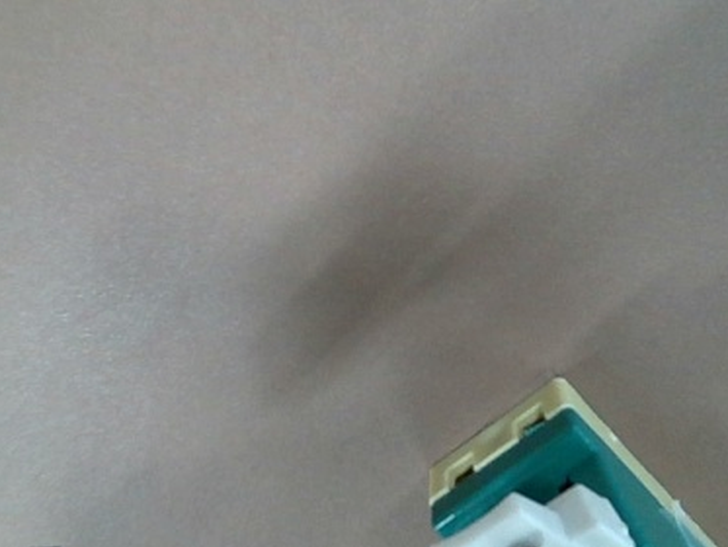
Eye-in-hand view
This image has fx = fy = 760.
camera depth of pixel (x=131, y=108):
18 centimetres
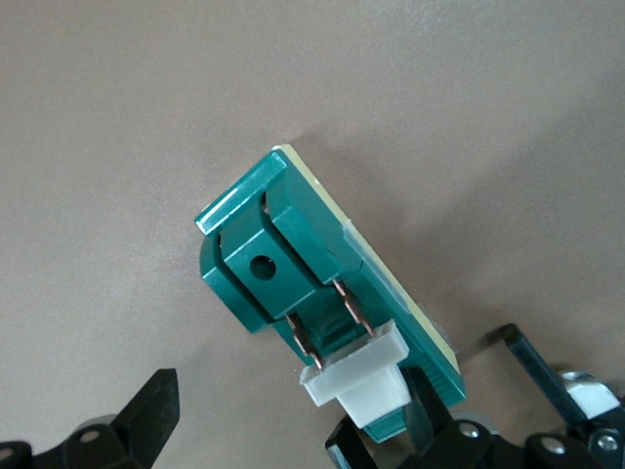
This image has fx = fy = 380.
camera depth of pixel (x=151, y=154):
16 centimetres
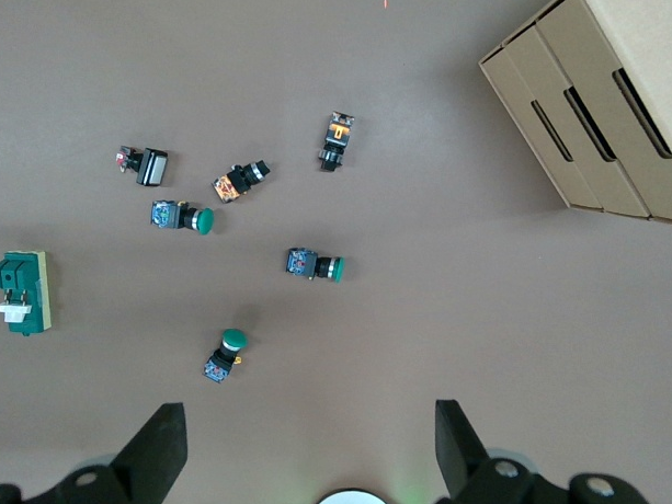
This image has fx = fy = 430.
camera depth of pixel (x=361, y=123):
58 centimetres
